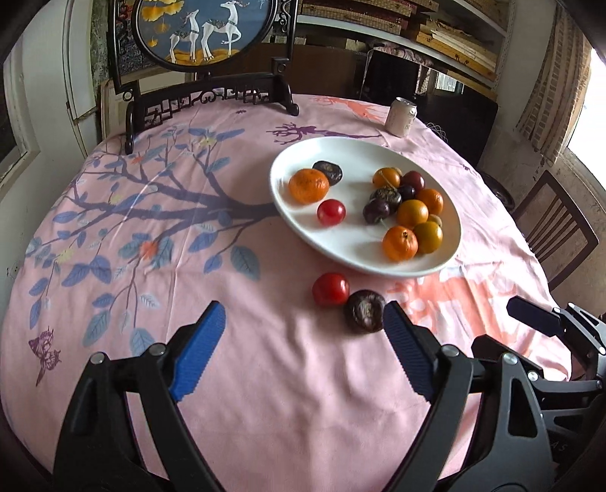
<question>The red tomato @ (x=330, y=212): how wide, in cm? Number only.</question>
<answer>3.1</answer>
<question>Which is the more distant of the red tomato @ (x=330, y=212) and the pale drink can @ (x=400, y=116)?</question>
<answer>pale drink can</answer>
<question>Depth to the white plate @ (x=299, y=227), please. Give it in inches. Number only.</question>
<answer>8.2</answer>
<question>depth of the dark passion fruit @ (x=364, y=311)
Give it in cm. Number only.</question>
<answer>18.4</answer>
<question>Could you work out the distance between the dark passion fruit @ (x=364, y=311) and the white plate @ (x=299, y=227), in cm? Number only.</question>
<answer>9.3</answer>
